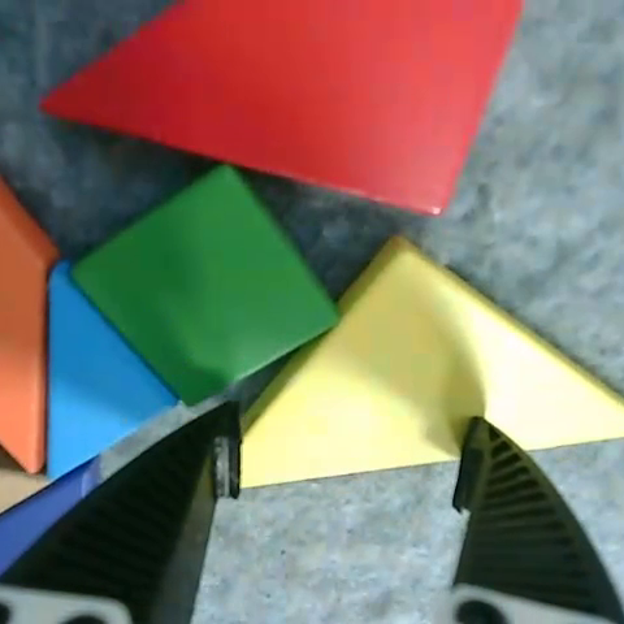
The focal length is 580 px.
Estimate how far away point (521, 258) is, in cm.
12.8
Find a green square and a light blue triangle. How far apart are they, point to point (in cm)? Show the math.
Green square: pixel (206, 286), depth ≈ 11.3 cm
Light blue triangle: pixel (104, 393), depth ≈ 12.4 cm
Gap in the image plane ≈ 3.2 cm
Depth gap = 12.4 - 11.3 = 1.1 cm
Distance = √(gap in the image plane² + depth gap²) = √(3.2² + 1.1²) = 3.4 cm
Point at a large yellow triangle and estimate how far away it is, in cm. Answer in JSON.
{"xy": [423, 356], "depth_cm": 12.5}
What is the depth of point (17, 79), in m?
0.11
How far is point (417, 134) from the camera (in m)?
0.10
